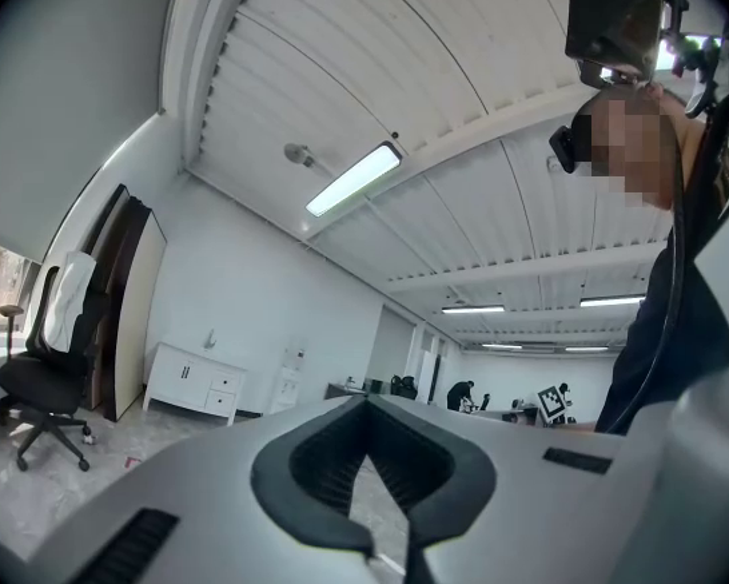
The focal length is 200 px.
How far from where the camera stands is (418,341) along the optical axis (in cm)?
490.4

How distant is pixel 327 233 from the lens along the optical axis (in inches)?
122.48

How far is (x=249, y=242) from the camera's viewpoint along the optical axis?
8.722 feet

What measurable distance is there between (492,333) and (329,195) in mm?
5112

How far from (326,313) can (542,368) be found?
5.347 metres

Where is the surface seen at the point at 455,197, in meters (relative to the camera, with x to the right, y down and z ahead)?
(0.936, -0.983, 1.875)

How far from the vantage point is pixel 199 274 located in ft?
7.140

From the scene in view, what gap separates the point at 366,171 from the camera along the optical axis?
145.8 centimetres

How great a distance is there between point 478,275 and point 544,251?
3.249ft

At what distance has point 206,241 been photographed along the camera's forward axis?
225.3cm

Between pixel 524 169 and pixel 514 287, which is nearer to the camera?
pixel 524 169

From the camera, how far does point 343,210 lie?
223.2cm

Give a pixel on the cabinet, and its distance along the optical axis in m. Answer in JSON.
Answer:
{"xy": [198, 385], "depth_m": 1.659}

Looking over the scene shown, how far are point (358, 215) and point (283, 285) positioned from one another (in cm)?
151.9

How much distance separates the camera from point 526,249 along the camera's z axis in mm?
2168

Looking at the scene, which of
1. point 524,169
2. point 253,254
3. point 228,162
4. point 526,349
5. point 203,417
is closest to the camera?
point 524,169

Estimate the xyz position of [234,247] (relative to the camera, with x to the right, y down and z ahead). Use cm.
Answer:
(-181.5, -63.0, 251.4)

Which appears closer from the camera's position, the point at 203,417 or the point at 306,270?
the point at 203,417
